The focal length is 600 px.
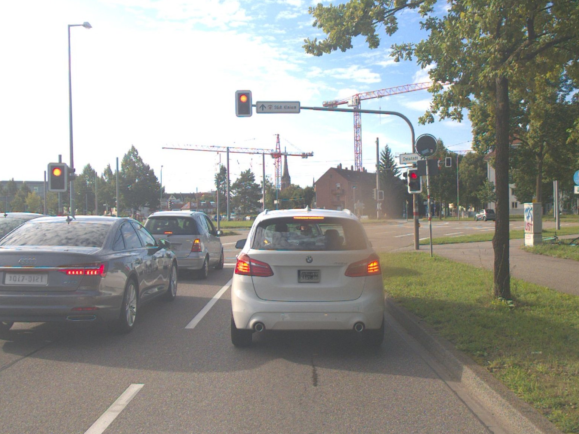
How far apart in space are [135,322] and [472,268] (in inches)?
345

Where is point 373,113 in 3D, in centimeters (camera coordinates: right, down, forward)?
(340, -402, 2443)

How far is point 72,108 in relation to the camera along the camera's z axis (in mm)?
27532

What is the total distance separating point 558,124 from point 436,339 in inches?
1058

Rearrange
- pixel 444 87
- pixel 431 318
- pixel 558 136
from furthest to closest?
1. pixel 558 136
2. pixel 444 87
3. pixel 431 318

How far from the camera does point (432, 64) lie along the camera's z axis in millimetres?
7918

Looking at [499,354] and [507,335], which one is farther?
[507,335]

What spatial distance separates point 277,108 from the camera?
24.1 metres

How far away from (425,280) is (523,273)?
106 inches

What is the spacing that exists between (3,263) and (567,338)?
20.6ft

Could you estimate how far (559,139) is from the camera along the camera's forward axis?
34623 millimetres

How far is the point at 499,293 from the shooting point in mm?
8722

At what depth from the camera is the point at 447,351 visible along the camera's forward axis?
6.17 meters

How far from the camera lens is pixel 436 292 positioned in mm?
10028

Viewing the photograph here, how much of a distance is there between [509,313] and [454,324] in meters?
1.20

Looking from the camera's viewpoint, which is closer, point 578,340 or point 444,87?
point 578,340

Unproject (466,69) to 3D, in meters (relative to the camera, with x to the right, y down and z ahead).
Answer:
(2.95, -2.34, 10.00)

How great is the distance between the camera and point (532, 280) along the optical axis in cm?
1141

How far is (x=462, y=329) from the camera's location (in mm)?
6943

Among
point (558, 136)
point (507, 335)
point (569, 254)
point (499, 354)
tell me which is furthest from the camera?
point (558, 136)

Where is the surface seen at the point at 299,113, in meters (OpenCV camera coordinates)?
(0.41, -3.97, 24.16)

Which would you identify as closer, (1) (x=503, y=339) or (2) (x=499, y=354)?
(2) (x=499, y=354)

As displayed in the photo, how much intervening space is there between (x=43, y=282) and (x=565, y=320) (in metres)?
6.25
